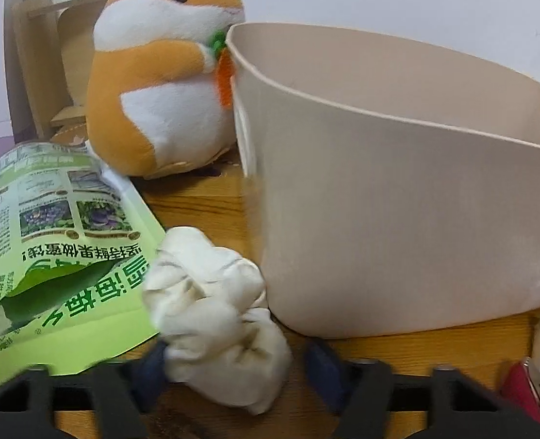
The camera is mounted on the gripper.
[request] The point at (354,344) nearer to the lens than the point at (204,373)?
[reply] No.
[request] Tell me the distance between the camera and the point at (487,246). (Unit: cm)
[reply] 12.4
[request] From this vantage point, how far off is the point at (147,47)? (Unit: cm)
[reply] 19.3
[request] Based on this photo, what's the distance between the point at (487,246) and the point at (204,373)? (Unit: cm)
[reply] 11.9
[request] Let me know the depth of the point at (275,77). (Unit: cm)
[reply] 26.1
